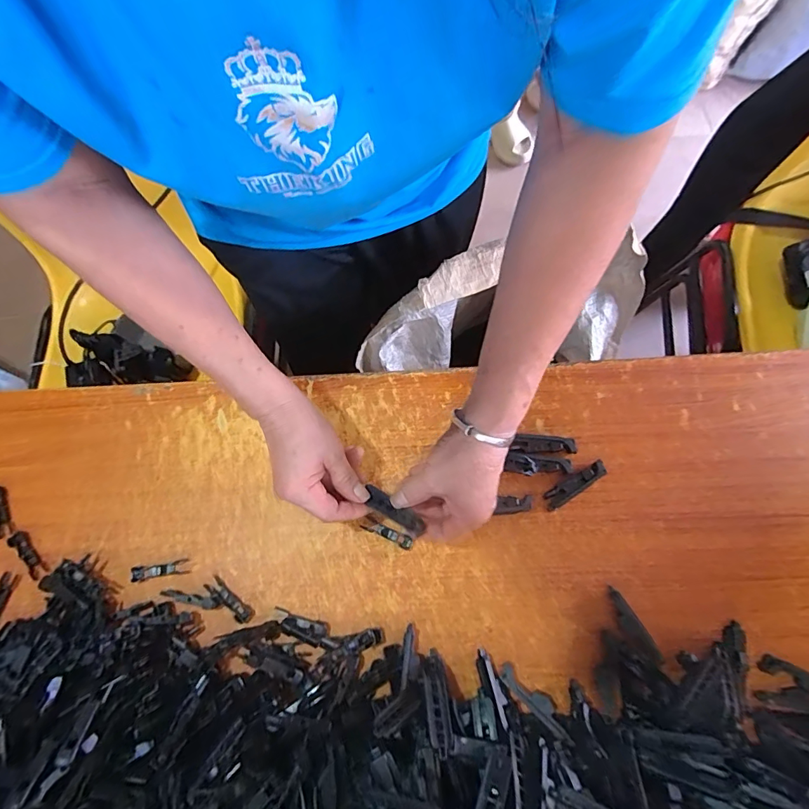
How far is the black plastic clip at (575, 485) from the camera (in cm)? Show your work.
Endpoints: (545, 503), (603, 462)
Real size ≈ 7.3 cm
Size in the image = √((603 - 545)² + (503 - 462)²) = 71 px
Focal length ≈ 440 px
Depth = focal length · real size / size in the image = 440 · 7.3 / 71 = 45.2 cm
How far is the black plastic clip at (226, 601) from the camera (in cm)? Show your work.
Endpoints: (206, 584), (248, 623)
Real size ≈ 5.6 cm
Size in the image = √((248 - 206)² + (623 - 584)²) = 57 px
Depth = focal length · real size / size in the image = 440 · 5.6 / 57 = 43.2 cm
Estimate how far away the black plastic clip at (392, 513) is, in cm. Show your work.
Endpoints: (365, 488), (425, 526)
Real size ≈ 6.6 cm
Size in the image = √((425 - 365)² + (526 - 488)²) = 71 px
Depth = focal length · real size / size in the image = 440 · 6.6 / 71 = 40.9 cm
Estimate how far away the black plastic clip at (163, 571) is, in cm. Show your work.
Endpoints: (130, 575), (188, 566)
Real size ≈ 5.9 cm
Size in the image = √((188 - 130)² + (575 - 566)²) = 59 px
Depth = focal length · real size / size in the image = 440 · 5.9 / 59 = 44.0 cm
